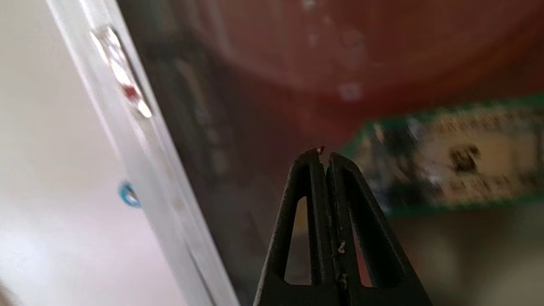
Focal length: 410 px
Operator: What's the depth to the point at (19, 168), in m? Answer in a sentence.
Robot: In this image, the depth of the point at (19, 168) is roughly 0.794 m.
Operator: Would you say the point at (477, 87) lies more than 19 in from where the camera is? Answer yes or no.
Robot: No
